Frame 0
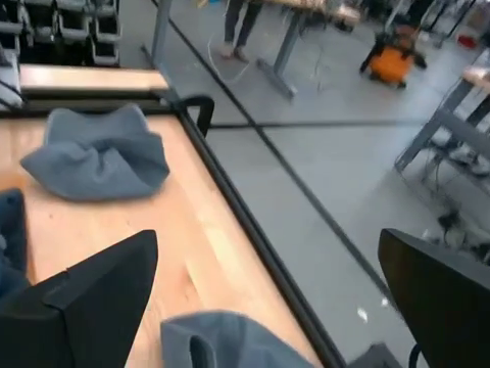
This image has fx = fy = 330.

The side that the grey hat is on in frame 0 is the left.
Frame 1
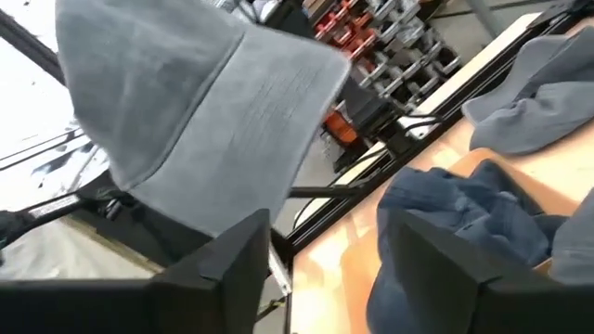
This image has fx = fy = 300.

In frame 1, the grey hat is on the right.
